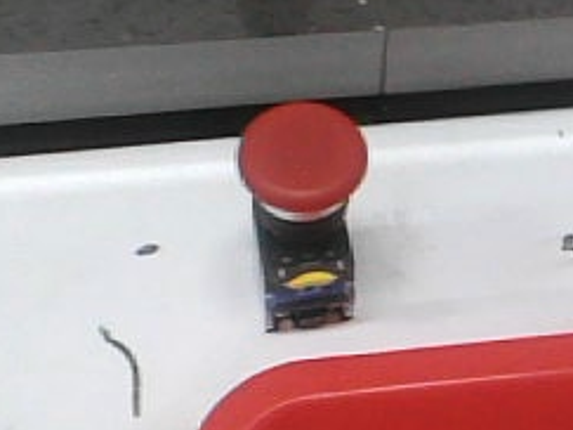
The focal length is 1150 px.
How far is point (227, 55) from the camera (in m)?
0.414
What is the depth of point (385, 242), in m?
0.412
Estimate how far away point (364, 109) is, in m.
0.449
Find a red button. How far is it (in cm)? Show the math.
Location: (305, 154)
Opposite edges: (241, 142), (365, 173)
Span in the image = sqrt((365 - 241)**2 + (173 - 142)**2) = 128 px
Physical span ~ 3.8 cm
Distance = focal length * physical span / span in the image = 1150 * 3.8 / 128 = 34.1 cm
